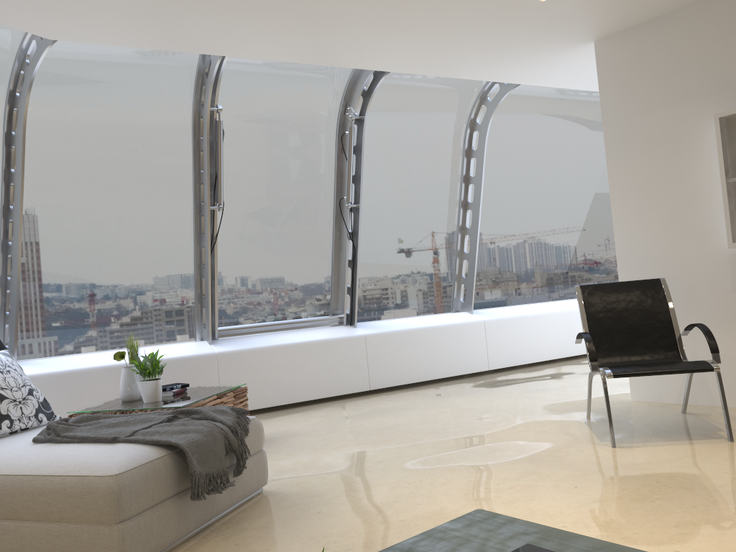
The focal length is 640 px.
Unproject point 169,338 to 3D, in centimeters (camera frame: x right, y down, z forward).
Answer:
(-192, 60, 617)

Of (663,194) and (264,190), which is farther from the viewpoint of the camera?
(264,190)

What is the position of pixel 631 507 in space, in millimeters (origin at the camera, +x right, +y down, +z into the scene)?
(1137, 1001, 2752)

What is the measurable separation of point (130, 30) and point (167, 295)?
2613mm

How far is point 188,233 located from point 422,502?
12.6ft

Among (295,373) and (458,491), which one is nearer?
(458,491)

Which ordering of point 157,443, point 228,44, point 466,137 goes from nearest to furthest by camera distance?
point 157,443 → point 228,44 → point 466,137

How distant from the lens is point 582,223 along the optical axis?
8.43 metres

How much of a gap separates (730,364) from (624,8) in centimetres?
264

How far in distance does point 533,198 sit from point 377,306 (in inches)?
97.1

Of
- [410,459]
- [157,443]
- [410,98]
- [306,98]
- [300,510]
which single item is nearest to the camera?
[157,443]

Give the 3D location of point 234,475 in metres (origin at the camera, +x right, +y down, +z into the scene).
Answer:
(-0.66, 0.98, 3.13)

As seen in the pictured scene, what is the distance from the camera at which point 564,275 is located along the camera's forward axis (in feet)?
27.8

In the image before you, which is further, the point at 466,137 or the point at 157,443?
the point at 466,137

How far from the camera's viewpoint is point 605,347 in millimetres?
4390

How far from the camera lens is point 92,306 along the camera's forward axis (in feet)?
18.9

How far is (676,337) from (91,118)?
4.92 meters

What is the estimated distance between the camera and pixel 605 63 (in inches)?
201

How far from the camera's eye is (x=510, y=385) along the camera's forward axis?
637 centimetres

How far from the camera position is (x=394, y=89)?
6.51 metres

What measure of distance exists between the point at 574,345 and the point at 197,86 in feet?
17.4

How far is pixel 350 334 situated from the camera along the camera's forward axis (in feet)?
21.4

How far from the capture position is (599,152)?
8.30m
